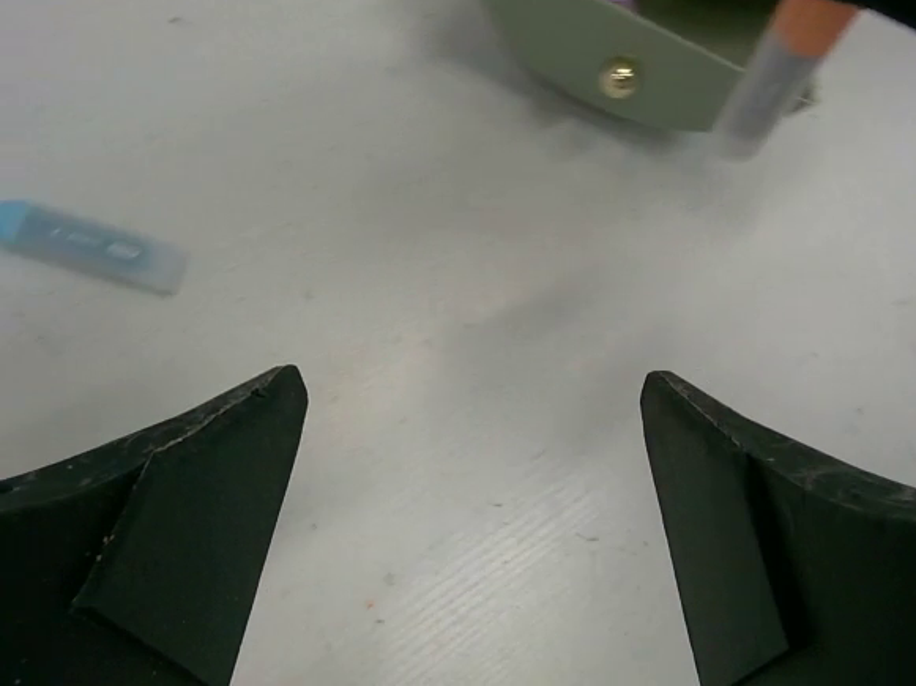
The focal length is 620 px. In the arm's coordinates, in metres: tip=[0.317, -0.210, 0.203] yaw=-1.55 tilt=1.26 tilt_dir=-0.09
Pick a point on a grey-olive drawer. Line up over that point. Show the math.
Grey-olive drawer: pixel (681, 51)
Spot straight below the gripper: (370, 466)
Gap right in the picture ≈ 0.142 m
Gap up in the picture ≈ 0.217 m
Picture right, in the arm's axes = (cos(yaw), sin(yaw)) = (cos(-1.55), sin(-1.55)) = (0.021, -1.000)
Picture up, in the arm's axes = (-sin(yaw), cos(yaw)) = (1.000, 0.021)
Move = gap right × picture right + gap up × picture up = 0.142 × (0.021, -1.000) + 0.217 × (1.000, 0.021) = (0.220, -0.137) m
Target = tip + move = (0.317, -0.210) + (0.220, -0.137) = (0.537, -0.347) m
Length of the move = √(0.220² + (-0.137)²) = 0.259 m
Lined up before the move (within 0.02 m)? 0.259 ≥ 0.02, so no
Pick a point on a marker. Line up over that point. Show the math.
Marker: pixel (40, 232)
Spot straight below the gripper: (370, 466)
Gap right in the picture ≈ -0.164 m
Gap up in the picture ≈ 0.099 m
Picture right, in the arm's axes = (cos(yaw), sin(yaw)) = (cos(-1.55), sin(-1.55)) = (0.021, -1.000)
Picture up, in the arm's axes = (-sin(yaw), cos(yaw)) = (1.000, 0.021)
Move = gap right × picture right + gap up × picture up = -0.164 × (0.021, -1.000) + 0.099 × (1.000, 0.021) = (0.096, 0.166) m
Target = tip + move = (0.317, -0.210) + (0.096, 0.166) = (0.413, -0.044) m
Length of the move = √(0.096² + 0.166²) = 0.192 m
Lined up before the move (within 0.02 m)? 0.192 ≥ 0.02, so no
